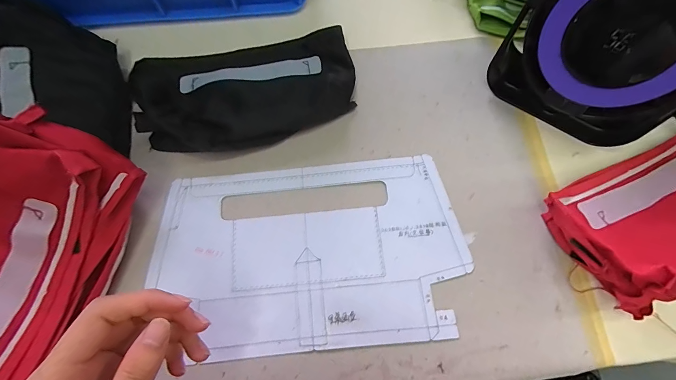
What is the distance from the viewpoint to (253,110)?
12.95 inches

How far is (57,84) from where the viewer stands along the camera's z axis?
320mm

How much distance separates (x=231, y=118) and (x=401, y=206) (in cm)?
19.1

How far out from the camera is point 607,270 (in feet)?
0.805

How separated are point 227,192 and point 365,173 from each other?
5.52 inches

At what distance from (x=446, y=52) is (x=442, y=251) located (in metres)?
0.232

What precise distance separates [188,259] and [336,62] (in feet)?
0.848

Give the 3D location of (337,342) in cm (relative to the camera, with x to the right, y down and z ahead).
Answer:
(0.0, 13.1, 27.2)

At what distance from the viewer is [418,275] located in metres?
0.288

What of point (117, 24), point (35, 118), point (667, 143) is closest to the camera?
point (35, 118)

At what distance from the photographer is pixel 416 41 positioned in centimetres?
37.5

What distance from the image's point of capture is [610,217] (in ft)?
0.911

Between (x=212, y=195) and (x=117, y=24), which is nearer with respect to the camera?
(x=212, y=195)

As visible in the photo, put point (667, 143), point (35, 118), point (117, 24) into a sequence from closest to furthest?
point (35, 118) < point (667, 143) < point (117, 24)

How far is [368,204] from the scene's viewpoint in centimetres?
31.2

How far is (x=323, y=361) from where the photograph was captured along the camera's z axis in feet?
0.880

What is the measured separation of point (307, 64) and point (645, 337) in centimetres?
41.4

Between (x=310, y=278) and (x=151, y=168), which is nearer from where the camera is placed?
(x=310, y=278)

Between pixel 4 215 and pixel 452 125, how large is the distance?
1.328ft

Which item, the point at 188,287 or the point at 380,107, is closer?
the point at 188,287

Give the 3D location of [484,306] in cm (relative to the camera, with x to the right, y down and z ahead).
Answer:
(13.0, 10.3, 28.0)

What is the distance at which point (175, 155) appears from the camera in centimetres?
32.5

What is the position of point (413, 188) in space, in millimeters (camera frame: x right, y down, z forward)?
(75, -1, 315)
